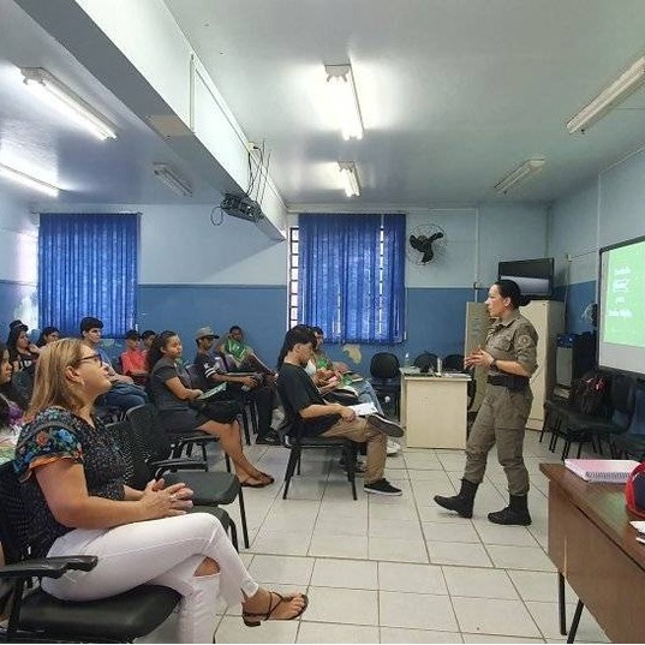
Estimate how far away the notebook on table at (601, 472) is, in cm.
213.7
